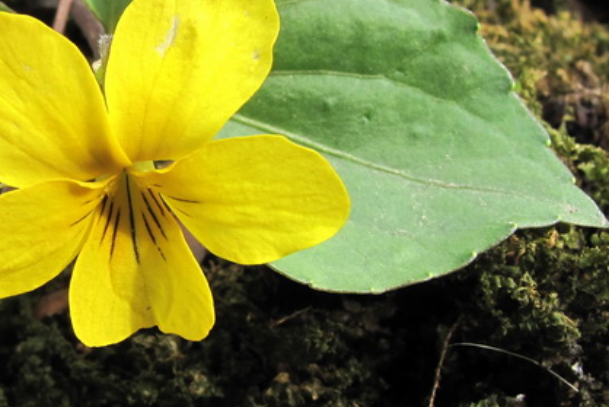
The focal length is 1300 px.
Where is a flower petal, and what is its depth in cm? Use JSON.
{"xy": [254, 197], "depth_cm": 6.5}
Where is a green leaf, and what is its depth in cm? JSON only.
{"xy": [394, 113], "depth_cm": 7.6}
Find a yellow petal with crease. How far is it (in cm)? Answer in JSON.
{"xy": [188, 57], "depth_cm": 6.7}
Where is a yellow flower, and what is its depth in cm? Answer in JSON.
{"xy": [123, 155], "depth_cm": 6.8}
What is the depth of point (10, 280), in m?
0.07
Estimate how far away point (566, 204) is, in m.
0.07
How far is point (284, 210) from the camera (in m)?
0.06
